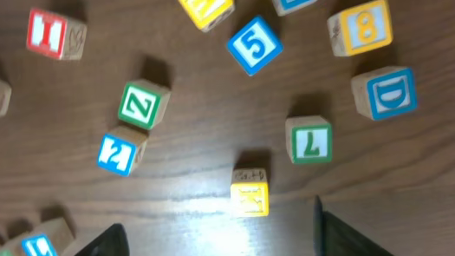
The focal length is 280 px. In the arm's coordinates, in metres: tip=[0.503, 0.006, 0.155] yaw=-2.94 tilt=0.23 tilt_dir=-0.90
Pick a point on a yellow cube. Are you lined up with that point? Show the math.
Yellow cube: at (249, 185)
Going straight down, the gripper lands at: (233, 137)
Gap right in the image ≈ 0.015 m
Gap up in the image ≈ -0.033 m
Image right, in the arm's axes = (cos(yaw), sin(yaw)) = (cos(-2.94), sin(-2.94)) = (-0.980, -0.200)
Image up, in the arm's axes = (-sin(yaw), cos(yaw)) = (0.200, -0.980)
Move = gap right × image right + gap up × image up = 0.015 × (-0.980, -0.200) + (-0.033) × (0.200, -0.980) = (-0.021, 0.029) m
New position = tip + move = (0.503, 0.006) + (-0.021, 0.029) = (0.482, 0.035) m
Length of the move = √((-0.021)² + 0.029²) = 0.036 m
Lined up (within 0.02 m)? 0.036 ≥ 0.02, so no
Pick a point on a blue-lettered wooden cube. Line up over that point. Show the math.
Blue-lettered wooden cube: at (384, 87)
Going straight down, the gripper lands at: (233, 137)
Gap right in the image ≈ 0.106 m
Gap up in the image ≈ 0.047 m
Image right, in the arm's axes = (cos(yaw), sin(yaw)) = (cos(-2.94), sin(-2.94)) = (-0.980, -0.200)
Image up, in the arm's axes = (-sin(yaw), cos(yaw)) = (0.200, -0.980)
Move = gap right × image right + gap up × image up = 0.106 × (-0.980, -0.200) + 0.047 × (0.200, -0.980) = (-0.094, -0.067) m
New position = tip + move = (0.503, 0.006) + (-0.094, -0.067) = (0.409, -0.061) m
Length of the move = √((-0.094)² + (-0.067)²) = 0.115 m
Lined up already (within 0.02 m)? 0.115 ≥ 0.02, so no
